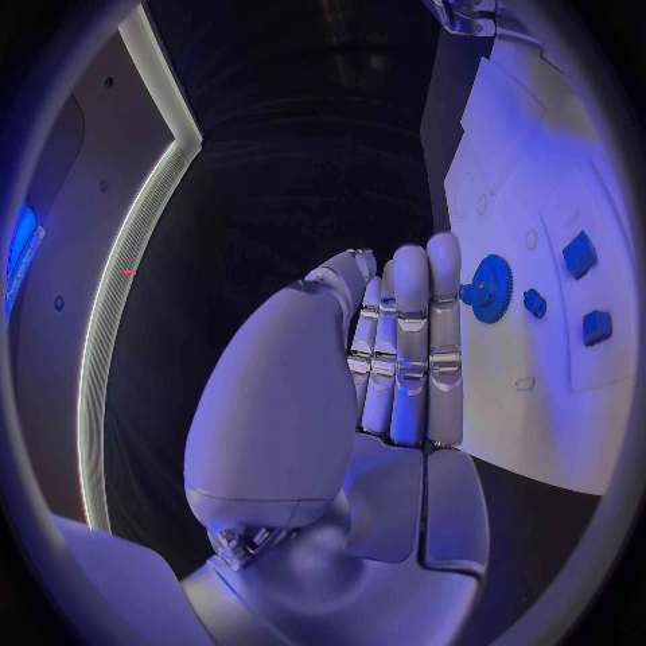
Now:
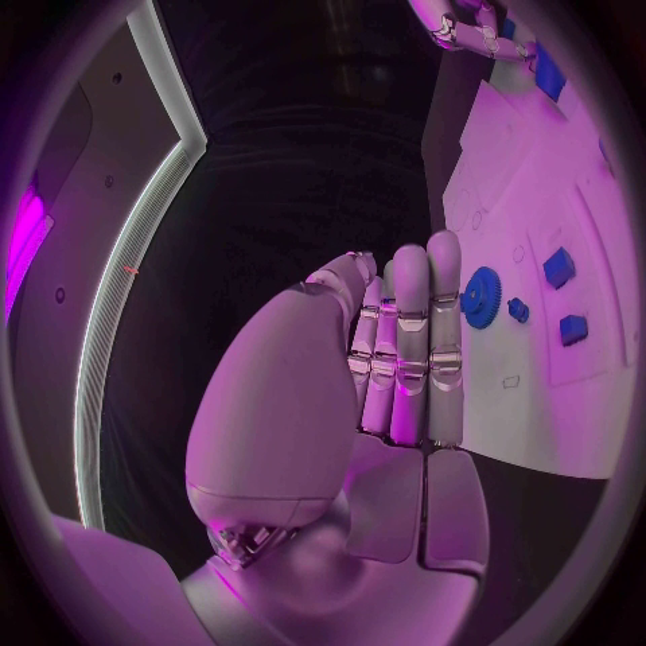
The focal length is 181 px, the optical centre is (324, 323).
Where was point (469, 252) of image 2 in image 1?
[474, 239]
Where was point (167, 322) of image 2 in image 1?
[166, 324]
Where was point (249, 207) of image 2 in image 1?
[245, 204]
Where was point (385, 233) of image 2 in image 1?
[385, 223]
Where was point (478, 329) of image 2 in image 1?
[487, 323]
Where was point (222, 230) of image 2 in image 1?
[218, 228]
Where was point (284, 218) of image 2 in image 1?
[281, 213]
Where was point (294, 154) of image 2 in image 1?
[289, 147]
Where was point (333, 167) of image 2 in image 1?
[329, 158]
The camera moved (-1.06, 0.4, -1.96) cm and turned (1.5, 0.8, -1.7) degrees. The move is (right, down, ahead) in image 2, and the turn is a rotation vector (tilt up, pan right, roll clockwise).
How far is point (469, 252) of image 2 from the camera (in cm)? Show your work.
Match in image 1: (474, 239)
Lens distortion: too large to triangulate
Depth ~ 21.3 cm
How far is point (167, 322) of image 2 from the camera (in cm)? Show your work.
Match in image 1: (166, 324)
Lens distortion: too large to triangulate
Depth ~ 72.4 cm
